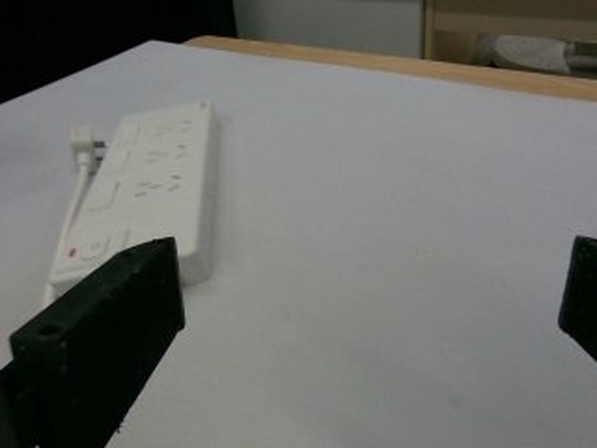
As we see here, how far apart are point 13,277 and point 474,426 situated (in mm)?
292

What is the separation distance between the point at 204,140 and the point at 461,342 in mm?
246

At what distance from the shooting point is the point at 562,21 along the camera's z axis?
3.962 feet

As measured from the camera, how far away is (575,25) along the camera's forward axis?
1197 millimetres

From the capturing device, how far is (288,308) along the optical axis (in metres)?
0.22

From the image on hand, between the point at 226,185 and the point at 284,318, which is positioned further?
the point at 226,185

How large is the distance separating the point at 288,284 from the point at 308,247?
0.03 m

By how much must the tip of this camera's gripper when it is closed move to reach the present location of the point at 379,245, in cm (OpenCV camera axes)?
(3.2, 0.7, 13.8)

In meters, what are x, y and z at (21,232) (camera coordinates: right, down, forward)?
(-0.208, 0.006, 0.322)

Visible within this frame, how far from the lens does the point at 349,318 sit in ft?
0.70

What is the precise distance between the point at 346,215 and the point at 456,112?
0.547 ft

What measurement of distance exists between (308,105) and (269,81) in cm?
9.0

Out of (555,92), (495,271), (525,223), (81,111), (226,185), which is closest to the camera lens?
(495,271)

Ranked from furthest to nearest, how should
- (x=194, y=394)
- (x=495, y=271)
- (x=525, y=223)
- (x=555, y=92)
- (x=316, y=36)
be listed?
(x=316, y=36)
(x=555, y=92)
(x=525, y=223)
(x=495, y=271)
(x=194, y=394)

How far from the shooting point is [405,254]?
0.24 metres

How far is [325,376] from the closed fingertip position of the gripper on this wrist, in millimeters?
103

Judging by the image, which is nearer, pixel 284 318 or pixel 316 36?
pixel 284 318

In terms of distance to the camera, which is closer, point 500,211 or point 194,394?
point 194,394

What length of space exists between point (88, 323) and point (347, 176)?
259 mm

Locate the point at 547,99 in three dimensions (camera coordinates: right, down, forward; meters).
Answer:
(0.228, -0.114, 0.352)

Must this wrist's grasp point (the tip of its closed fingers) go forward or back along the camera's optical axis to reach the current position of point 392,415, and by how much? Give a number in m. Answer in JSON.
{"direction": "forward", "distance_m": 0.061}

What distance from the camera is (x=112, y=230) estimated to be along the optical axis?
0.865 ft

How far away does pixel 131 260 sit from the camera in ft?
0.28

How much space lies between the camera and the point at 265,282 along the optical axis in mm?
242

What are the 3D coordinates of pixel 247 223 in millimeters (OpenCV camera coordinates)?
(-35, -1, 287)

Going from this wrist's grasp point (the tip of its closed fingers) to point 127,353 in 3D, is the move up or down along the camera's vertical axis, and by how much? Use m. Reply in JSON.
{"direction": "down", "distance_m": 0.017}

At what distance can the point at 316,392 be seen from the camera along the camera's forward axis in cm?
18.6
